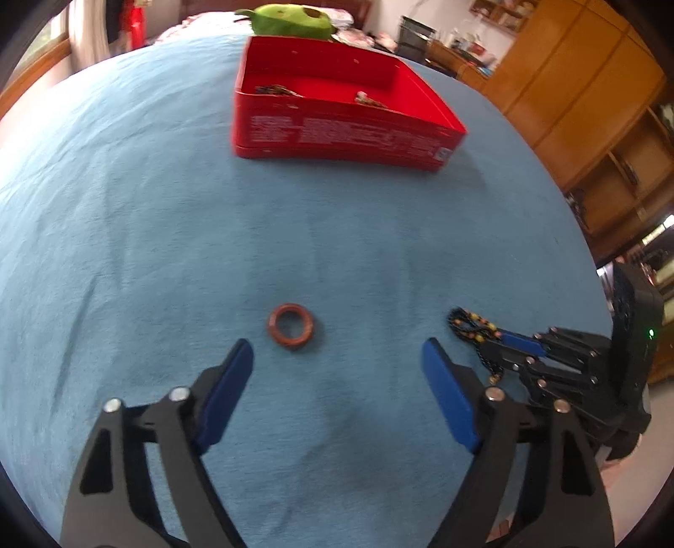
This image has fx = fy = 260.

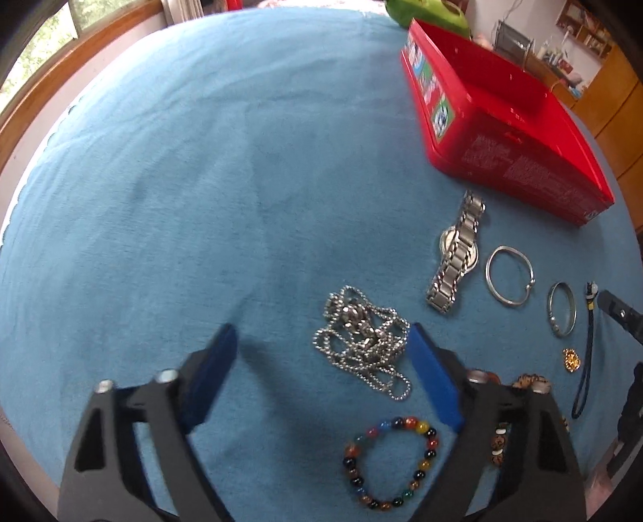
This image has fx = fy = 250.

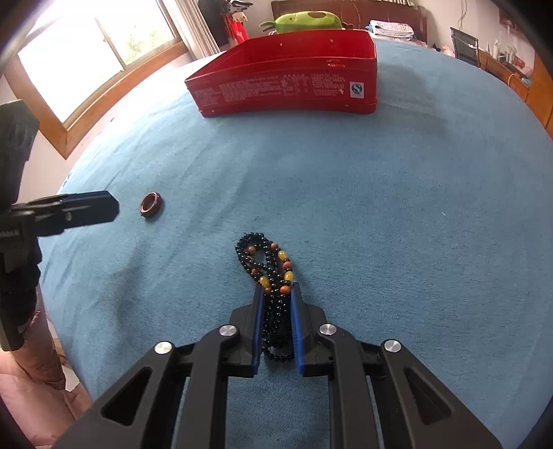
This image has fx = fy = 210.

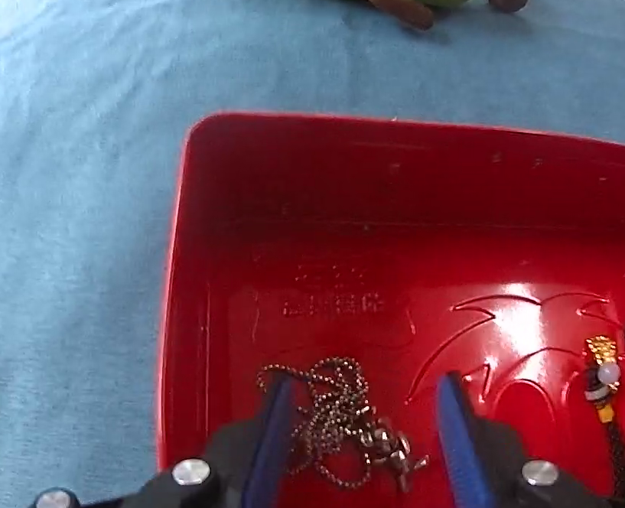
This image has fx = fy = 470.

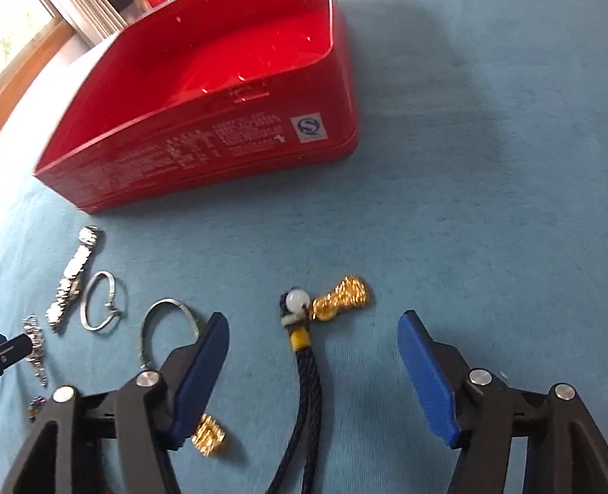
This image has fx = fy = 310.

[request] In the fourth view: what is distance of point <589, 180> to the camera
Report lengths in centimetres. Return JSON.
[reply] {"answer_cm": 17.2}
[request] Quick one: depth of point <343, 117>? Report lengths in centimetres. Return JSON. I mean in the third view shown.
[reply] {"answer_cm": 19.9}
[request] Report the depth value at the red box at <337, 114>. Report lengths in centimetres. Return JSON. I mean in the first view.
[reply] {"answer_cm": 19.4}
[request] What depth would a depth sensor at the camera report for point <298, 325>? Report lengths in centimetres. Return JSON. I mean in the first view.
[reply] {"answer_cm": 16.9}
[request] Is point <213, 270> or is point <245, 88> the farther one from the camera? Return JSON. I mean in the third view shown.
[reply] {"answer": "point <245, 88>"}
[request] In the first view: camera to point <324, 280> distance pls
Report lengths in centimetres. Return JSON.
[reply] {"answer_cm": 18.8}
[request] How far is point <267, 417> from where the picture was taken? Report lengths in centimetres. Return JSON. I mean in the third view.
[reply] {"answer_cm": 9.7}
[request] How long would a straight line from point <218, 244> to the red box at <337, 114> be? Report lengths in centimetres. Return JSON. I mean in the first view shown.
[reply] {"answer_cm": 14.8}
